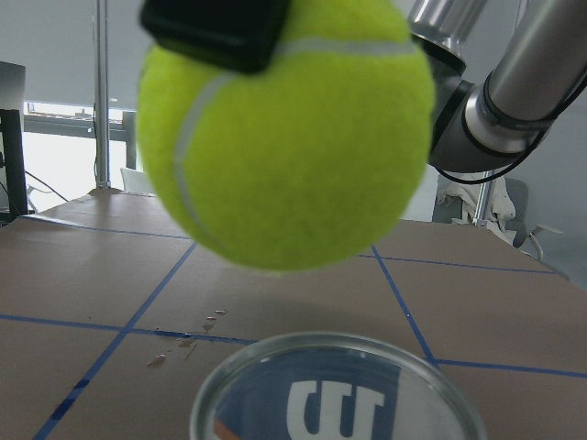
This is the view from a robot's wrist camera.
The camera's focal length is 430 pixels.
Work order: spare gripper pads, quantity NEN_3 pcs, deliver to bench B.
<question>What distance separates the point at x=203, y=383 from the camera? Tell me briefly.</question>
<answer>The point at x=203, y=383 sits about 0.462 m away.</answer>
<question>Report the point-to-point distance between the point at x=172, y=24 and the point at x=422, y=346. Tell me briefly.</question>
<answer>Estimated: 0.591 m.</answer>
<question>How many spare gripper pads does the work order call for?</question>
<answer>The work order calls for NEN_3 pcs.</answer>
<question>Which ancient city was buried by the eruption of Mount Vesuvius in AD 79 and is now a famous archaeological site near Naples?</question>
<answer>The city was Pompeii.</answer>
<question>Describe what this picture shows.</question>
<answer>A tennis ball looms close to the camera above a round lid with a metal rim, on a brown surface marked with blue lines, with part of a robot arm behind.</answer>
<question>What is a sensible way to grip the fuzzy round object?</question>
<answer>Evenly, around its widest part</answer>
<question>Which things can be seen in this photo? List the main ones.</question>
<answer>Tennis ball, round metal-rimmed lid, robot arm, brown surface, draped cloth</answer>
